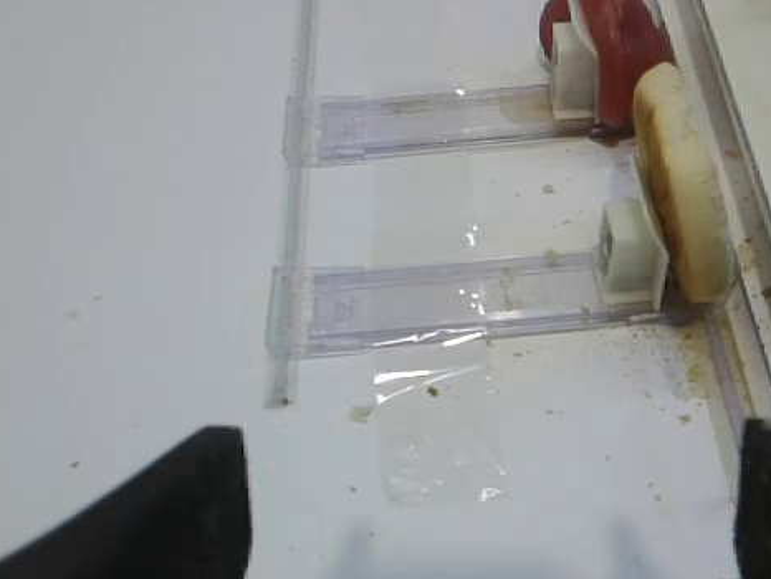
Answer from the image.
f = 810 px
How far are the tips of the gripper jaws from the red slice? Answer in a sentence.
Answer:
The distance from the fingertips to the red slice is 0.254 metres.
